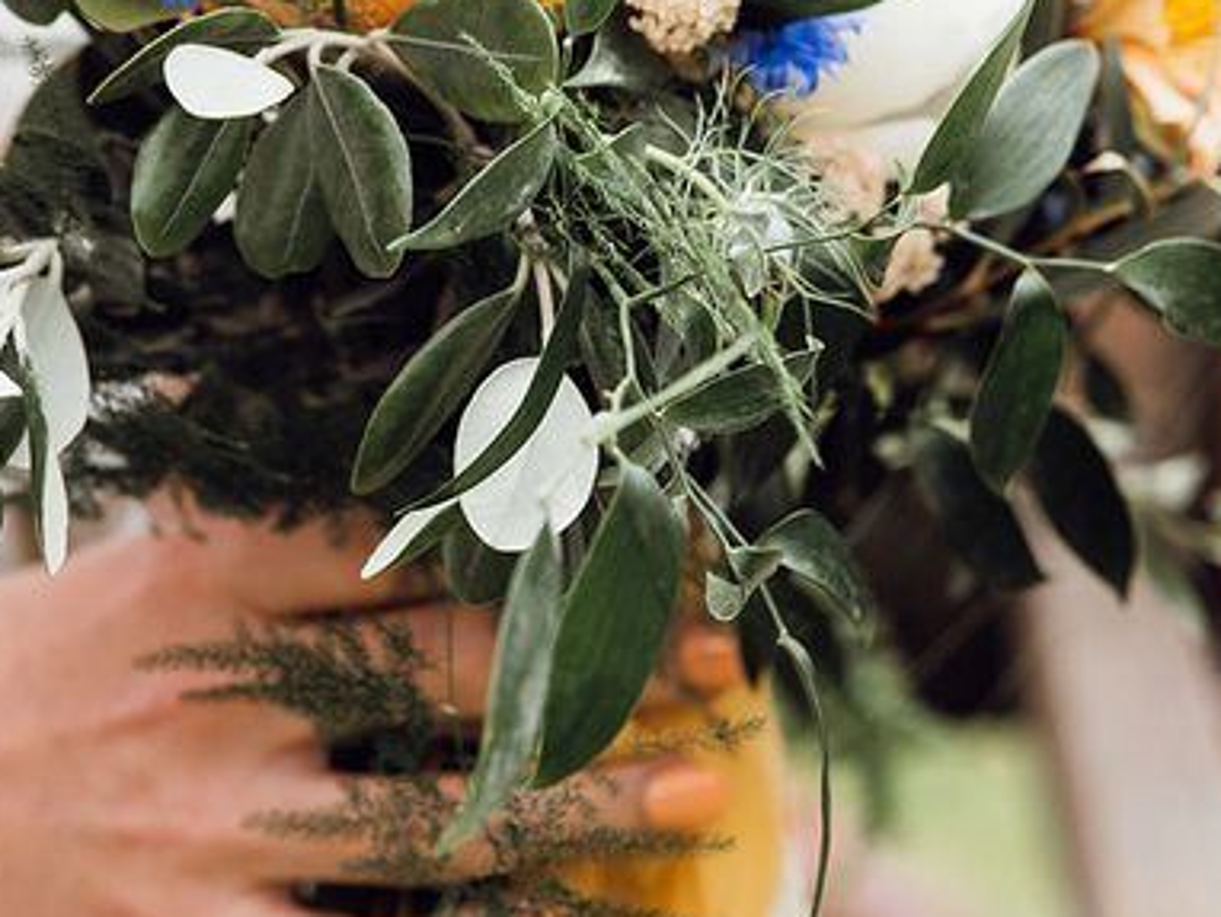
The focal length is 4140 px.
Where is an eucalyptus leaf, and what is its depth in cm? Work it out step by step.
Position in the image: (612, 624)
Endpoints: (551, 784), (656, 480)
Apparent size = sqrt((656 - 551)**2 + (784 - 480)**2) = 322 px
Real size ~ 5.3 cm
Depth = focal length * real size / apparent size = 4140 * 5.3 / 322 = 68.1 cm
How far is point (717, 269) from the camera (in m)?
0.71
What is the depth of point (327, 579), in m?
0.87
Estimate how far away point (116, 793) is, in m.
0.90
